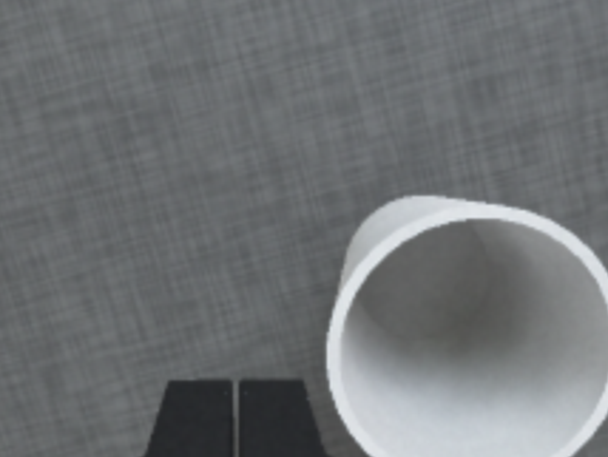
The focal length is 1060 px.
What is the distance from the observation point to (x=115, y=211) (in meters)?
0.350

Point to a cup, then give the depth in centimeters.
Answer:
[473, 342], 33.9 centimeters

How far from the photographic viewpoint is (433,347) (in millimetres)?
347

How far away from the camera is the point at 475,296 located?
13.92 inches

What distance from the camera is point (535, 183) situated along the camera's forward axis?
1.155 feet

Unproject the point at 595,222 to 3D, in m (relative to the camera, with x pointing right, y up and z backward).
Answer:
(0.096, 0.001, -0.355)

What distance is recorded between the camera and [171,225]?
13.81 inches

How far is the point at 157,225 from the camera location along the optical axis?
1.150 feet

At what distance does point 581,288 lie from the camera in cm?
27.0

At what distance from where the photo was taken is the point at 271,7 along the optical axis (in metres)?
0.341
